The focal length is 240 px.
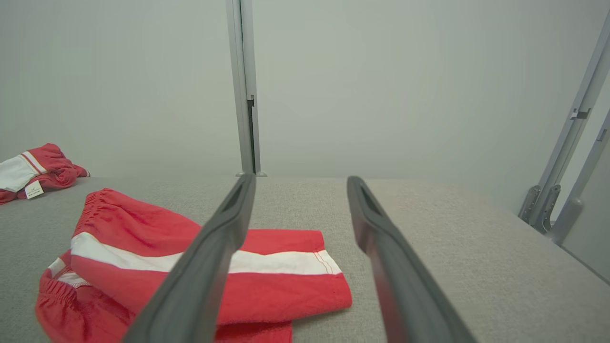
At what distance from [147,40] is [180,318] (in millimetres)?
830

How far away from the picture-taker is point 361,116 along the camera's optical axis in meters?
0.72

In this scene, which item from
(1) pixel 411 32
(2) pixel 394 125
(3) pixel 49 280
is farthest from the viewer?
(2) pixel 394 125

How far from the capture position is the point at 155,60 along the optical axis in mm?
671

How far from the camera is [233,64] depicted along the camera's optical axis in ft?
2.21

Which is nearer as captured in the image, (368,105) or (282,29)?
(282,29)

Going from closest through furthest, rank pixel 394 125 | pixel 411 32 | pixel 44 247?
pixel 44 247
pixel 411 32
pixel 394 125

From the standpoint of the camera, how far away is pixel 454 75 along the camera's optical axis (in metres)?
0.67

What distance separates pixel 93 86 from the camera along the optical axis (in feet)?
2.30

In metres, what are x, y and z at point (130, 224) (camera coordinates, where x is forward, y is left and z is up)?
(0.257, 0.193, -0.063)

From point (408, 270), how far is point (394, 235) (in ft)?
0.04

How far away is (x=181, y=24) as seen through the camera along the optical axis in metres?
0.63

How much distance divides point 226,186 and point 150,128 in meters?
0.48

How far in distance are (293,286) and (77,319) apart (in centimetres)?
18.4

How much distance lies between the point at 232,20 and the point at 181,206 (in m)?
0.53

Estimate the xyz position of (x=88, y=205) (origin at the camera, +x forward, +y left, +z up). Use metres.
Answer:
(0.274, 0.261, -0.045)

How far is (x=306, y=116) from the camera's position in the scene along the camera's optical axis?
732 millimetres

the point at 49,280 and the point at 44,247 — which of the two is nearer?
the point at 49,280

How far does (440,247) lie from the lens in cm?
30.7

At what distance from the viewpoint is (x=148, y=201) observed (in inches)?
15.64

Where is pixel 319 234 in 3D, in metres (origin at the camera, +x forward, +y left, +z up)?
(0.293, -0.020, -0.082)

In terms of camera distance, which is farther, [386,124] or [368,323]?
[386,124]

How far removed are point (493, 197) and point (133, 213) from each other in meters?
1.04
